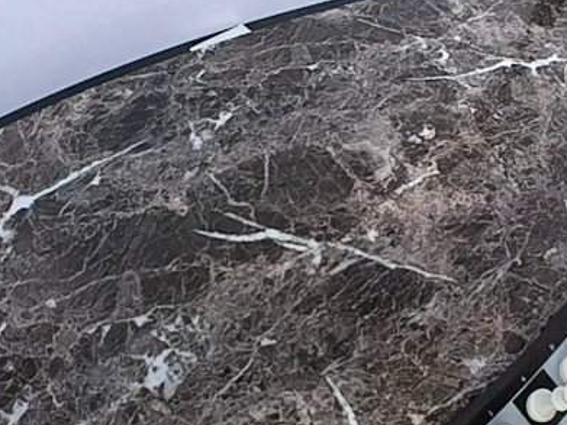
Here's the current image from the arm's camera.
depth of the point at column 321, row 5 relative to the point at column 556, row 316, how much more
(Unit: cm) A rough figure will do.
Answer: 17 centimeters
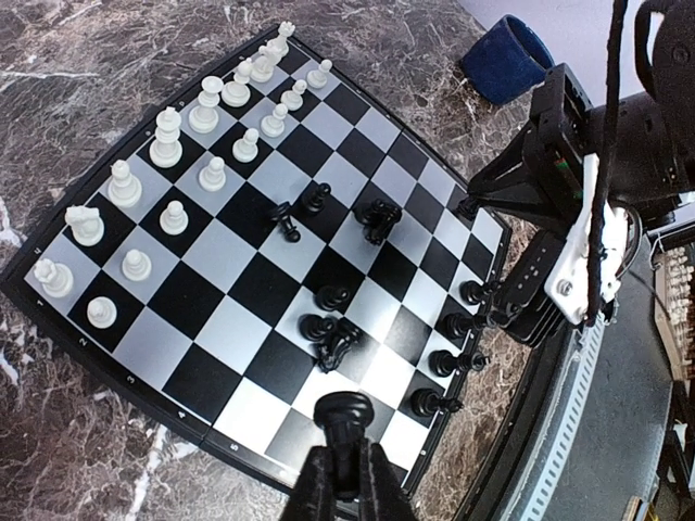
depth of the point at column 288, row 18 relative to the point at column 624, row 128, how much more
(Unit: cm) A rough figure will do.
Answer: 16 centimeters
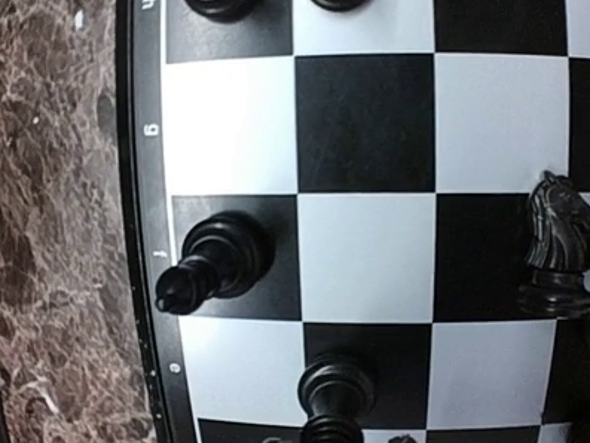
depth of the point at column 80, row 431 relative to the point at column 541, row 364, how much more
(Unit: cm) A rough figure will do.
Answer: 5 centimeters
